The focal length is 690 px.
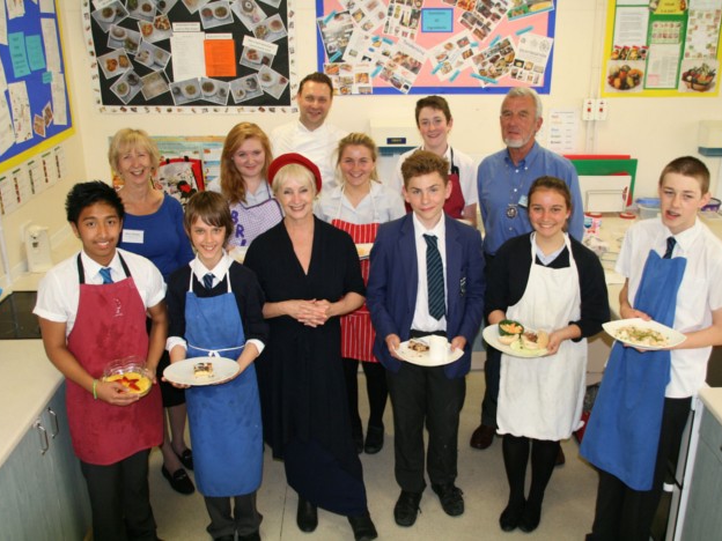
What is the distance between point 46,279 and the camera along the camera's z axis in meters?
2.32

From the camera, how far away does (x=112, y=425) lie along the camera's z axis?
8.07 feet

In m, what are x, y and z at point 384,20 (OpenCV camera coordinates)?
(0.14, -1.52, 4.21)

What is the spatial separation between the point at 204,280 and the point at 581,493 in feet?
6.44

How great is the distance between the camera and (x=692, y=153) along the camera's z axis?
4428 millimetres

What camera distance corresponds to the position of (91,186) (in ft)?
7.73

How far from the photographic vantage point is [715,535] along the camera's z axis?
2.28 m

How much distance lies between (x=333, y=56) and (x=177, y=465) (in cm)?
255

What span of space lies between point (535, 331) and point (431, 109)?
128 centimetres

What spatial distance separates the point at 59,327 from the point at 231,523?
1.07 m

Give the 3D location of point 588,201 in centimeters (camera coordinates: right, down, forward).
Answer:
(143, -43, 432)

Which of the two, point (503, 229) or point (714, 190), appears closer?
point (503, 229)

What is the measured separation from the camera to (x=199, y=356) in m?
2.54

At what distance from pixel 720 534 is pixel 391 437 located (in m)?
1.72

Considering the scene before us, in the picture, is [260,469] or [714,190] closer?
[260,469]

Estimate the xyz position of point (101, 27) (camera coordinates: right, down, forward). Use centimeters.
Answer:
(-156, -146, 419)

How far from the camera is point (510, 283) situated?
264cm

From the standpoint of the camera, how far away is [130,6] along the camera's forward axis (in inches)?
164

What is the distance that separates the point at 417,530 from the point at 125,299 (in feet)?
5.05

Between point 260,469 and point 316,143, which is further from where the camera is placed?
point 316,143

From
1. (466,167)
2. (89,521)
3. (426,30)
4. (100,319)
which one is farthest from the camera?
(426,30)

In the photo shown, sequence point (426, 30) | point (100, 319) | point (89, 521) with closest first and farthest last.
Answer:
point (100, 319) < point (89, 521) < point (426, 30)

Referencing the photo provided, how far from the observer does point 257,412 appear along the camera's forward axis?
2.65 meters
